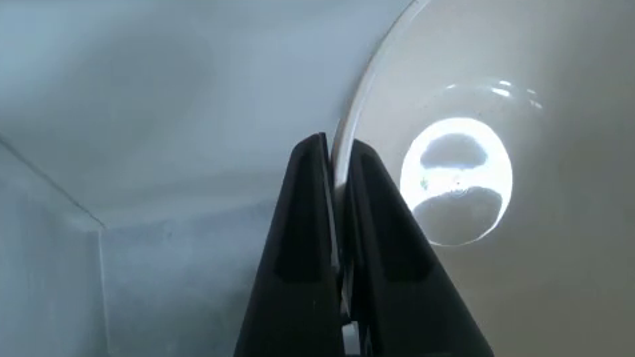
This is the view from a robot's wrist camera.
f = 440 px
Of the surface at (322, 272) and the surface at (511, 140), the one nearer the lens is the surface at (322, 272).
In camera coordinates, the surface at (435, 133) has a depth of 166 mm.
The camera is separated from the surface at (515, 203) by 174 mm.
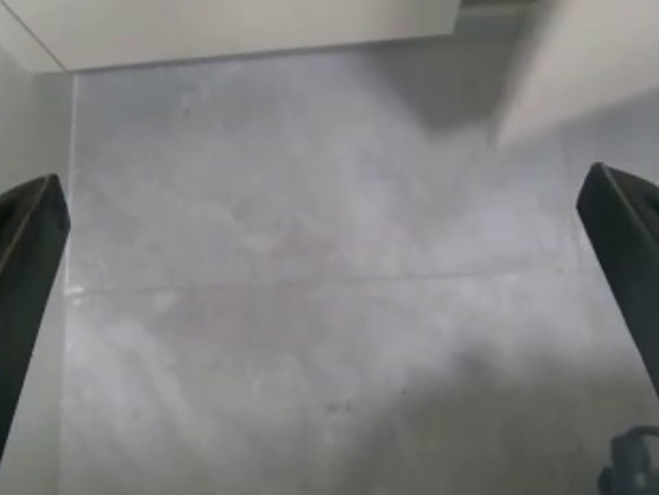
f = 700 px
In camera coordinates, the surface at (216, 225) has a depth of 764 mm.
The camera is separated from the surface at (340, 92) by 787 mm.
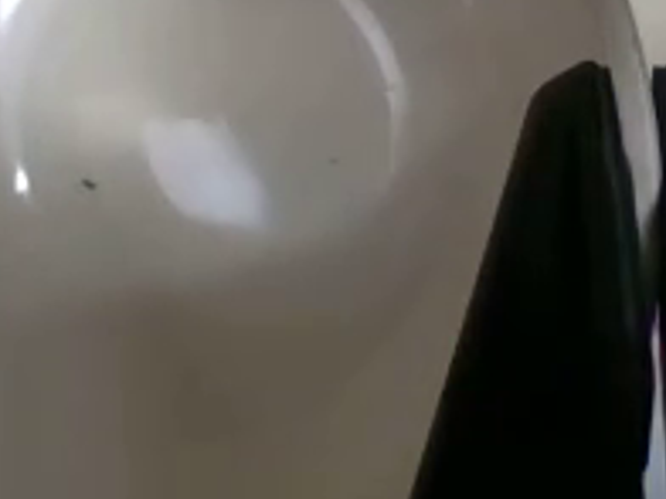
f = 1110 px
In camera coordinates, the surface at (395, 412) has a depth of 167 mm.
The camera is separated from the surface at (15, 252) by 185 mm.
